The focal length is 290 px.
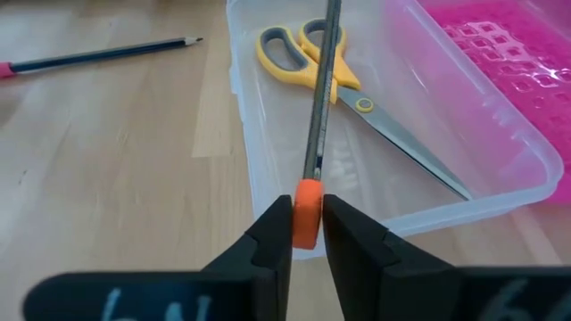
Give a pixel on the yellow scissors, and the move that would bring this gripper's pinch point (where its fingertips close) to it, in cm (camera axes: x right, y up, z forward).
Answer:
(307,58), offset (0.7, 9.5, 10.9)

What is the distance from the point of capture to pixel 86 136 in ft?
0.652

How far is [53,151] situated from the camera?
0.633 ft

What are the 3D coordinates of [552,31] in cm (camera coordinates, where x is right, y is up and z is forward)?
(21.9, 10.4, 23.2)

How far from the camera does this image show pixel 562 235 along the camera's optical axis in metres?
0.140

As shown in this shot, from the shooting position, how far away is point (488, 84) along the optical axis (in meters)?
0.161

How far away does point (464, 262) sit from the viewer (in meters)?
0.136

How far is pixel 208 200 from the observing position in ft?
0.539

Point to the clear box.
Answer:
[254,169]

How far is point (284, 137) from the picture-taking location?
0.187 metres

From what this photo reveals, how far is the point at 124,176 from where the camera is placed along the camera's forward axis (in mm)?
177

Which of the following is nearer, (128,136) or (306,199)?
(306,199)

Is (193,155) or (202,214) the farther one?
(193,155)

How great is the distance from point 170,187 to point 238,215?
0.047 meters

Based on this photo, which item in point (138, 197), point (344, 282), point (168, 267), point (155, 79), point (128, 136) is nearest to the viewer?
point (344, 282)

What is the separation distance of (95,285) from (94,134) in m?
0.201

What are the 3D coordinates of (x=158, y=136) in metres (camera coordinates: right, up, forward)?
(-0.086, 0.015, 0.195)

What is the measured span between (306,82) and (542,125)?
0.502 feet

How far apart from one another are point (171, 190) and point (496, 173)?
187mm

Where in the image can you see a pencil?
(318, 98)
